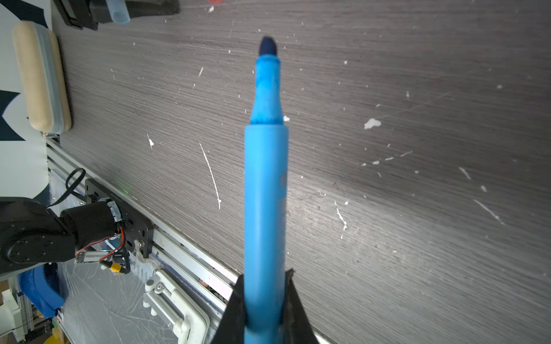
Query: Would you say the beige pencil case at pixel column 42, row 77 or the translucent blue pen cap at pixel column 119, row 13 is farther from the camera?
Result: the beige pencil case
Query: Would you say the point at column 384, row 129 or the point at column 145, row 173 is farther from the camera?
Result: the point at column 145, row 173
Query: Would you say the point at column 223, row 115 or the point at column 145, row 187 is farther from the camera?
Result: the point at column 145, row 187
Query: Would you say the point at column 335, row 47 or the point at column 134, row 254 is farther from the camera?
Result: the point at column 134, row 254
Query: How far is the point at column 205, row 121 from where the picture was taken?
Result: ~0.226 metres
Query: how far the translucent blue pen cap at pixel column 119, row 13 from the beige pencil case at pixel column 42, row 77
Result: ~0.297 metres
Query: What's the 3D distance the point at column 205, row 121 to the point at column 134, row 254?
Result: ~0.254 metres
